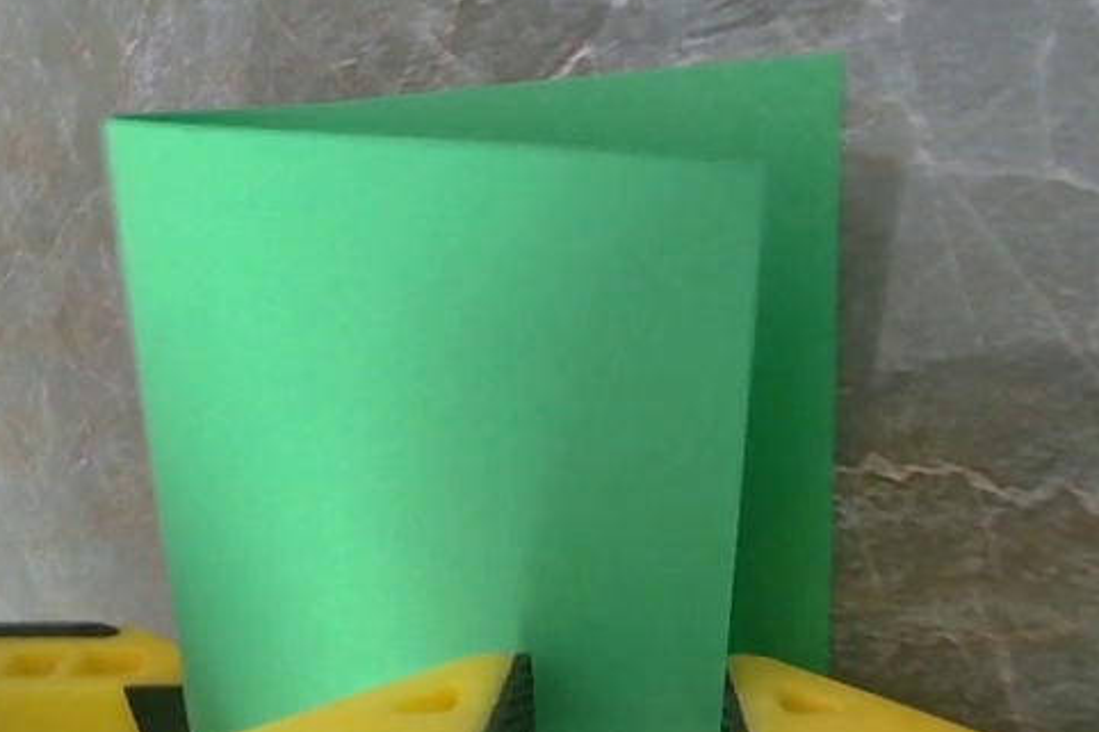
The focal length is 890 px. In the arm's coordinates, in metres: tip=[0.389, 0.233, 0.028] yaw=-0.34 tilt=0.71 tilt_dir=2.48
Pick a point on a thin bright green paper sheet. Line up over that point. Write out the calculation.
Thin bright green paper sheet: pixel (463, 416)
Where the gripper would land: (621, 692)
Gap right in the image: about -0.014 m
Gap up in the image: about 0.030 m
Image right, in the arm's axes = (cos(yaw), sin(yaw)) = (cos(-0.34), sin(-0.34)) = (0.943, -0.333)
Image up, in the arm's axes = (-sin(yaw), cos(yaw)) = (0.333, 0.943)
Move = gap right * image right + gap up * image up = -0.014 * (0.943, -0.333) + 0.030 * (0.333, 0.943) = (-0.003, 0.033) m
Target = tip + move = (0.389, 0.233) + (-0.003, 0.033) = (0.386, 0.266) m
Length of the move = sqrt((-0.003)^2 + 0.033^2) = 0.033 m
Lined up to begin with (within 0.02 m)? 0.033 >= 0.02, so no
